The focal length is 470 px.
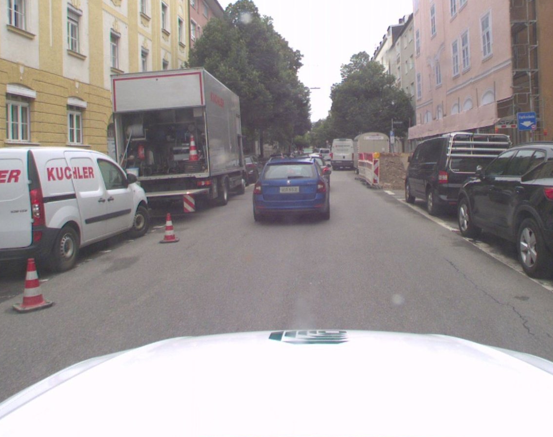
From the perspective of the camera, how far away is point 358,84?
44.6 metres

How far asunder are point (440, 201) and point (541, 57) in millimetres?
12356

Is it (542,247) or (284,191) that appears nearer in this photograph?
(542,247)

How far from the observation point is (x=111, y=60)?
2297 centimetres

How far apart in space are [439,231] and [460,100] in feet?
65.0

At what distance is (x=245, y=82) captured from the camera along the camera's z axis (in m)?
28.4

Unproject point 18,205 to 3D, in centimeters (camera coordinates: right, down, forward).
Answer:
(-338, -21, 647)

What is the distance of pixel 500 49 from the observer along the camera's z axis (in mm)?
19630

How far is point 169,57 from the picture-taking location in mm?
30791

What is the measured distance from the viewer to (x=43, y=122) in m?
17.2

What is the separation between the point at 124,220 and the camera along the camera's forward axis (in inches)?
350

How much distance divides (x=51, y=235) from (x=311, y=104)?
39493mm

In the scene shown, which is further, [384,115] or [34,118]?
[384,115]

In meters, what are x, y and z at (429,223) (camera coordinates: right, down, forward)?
(3.23, 0.09, 9.93)

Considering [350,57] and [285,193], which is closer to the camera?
[285,193]

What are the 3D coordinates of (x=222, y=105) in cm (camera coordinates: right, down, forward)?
(-148, -306, 1276)

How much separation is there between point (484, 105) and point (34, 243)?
19.1 meters

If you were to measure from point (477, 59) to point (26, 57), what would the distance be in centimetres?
1990

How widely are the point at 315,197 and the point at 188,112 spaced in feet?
21.5

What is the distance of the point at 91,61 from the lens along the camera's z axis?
67.1ft

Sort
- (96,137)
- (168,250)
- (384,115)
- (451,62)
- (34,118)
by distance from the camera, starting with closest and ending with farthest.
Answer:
1. (168,250)
2. (34,118)
3. (96,137)
4. (451,62)
5. (384,115)

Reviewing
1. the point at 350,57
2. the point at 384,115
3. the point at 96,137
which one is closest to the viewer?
the point at 96,137

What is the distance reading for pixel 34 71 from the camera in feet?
54.6
